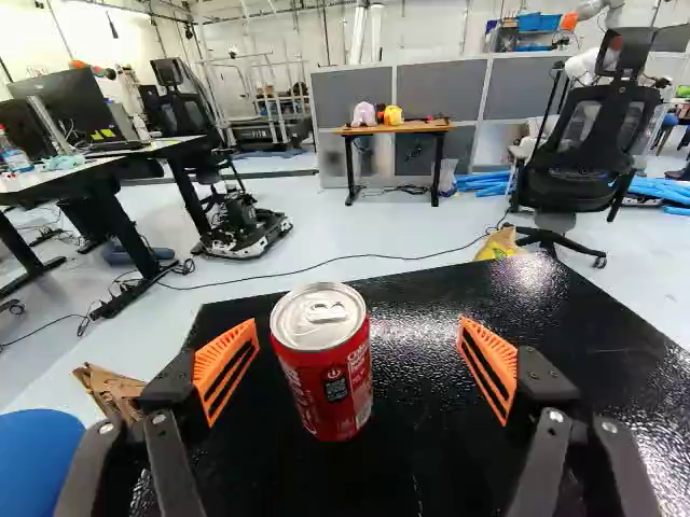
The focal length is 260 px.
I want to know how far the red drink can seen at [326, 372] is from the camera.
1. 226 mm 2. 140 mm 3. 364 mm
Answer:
2
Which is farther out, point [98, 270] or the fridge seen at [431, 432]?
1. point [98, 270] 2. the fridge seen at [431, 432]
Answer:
1
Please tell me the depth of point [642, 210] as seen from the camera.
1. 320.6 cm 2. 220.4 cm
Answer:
2
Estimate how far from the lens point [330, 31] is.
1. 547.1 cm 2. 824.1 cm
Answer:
1
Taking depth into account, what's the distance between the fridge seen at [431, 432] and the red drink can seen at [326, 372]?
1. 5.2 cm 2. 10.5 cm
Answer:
2
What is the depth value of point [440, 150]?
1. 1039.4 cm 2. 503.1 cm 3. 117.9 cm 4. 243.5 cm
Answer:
4
